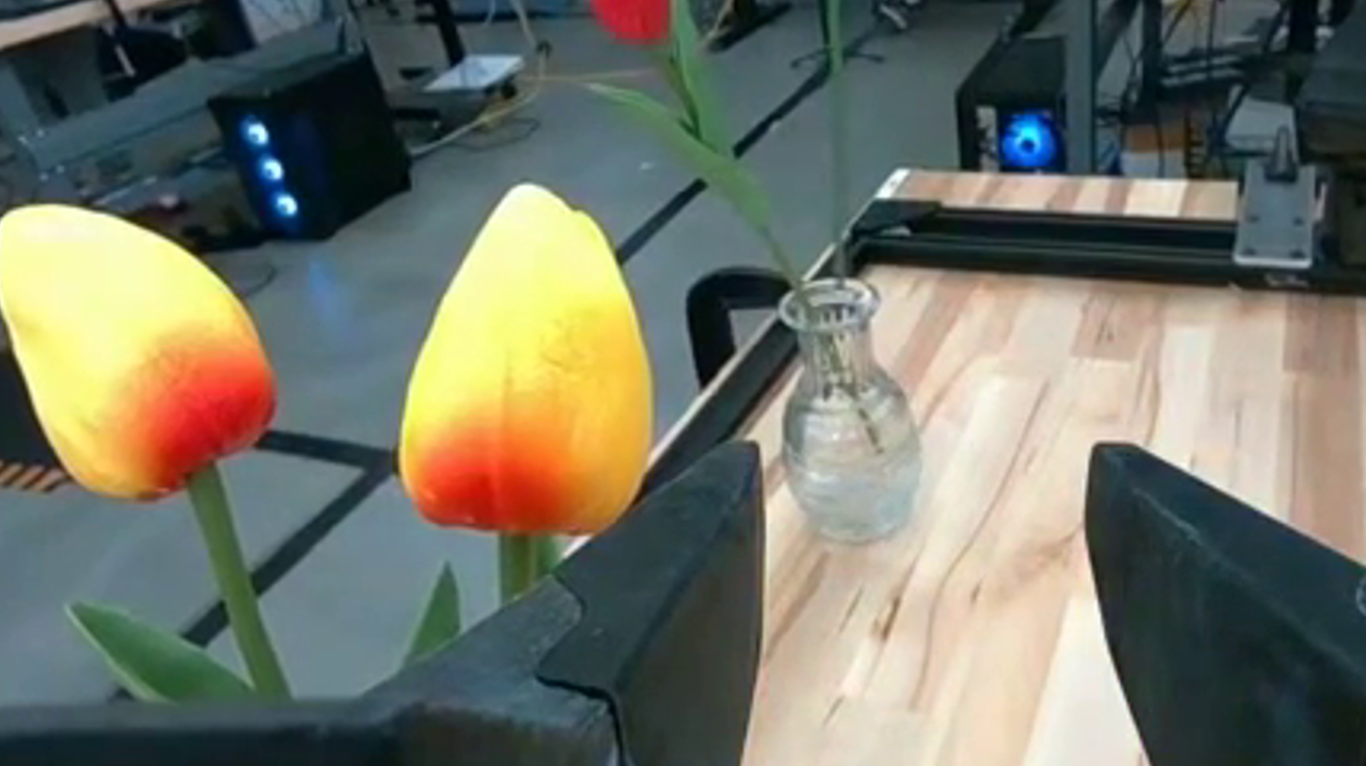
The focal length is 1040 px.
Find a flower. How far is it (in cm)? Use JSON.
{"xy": [135, 339], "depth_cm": 14.4}
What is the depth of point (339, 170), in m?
3.36
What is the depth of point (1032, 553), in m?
0.53
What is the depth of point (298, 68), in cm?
329.6
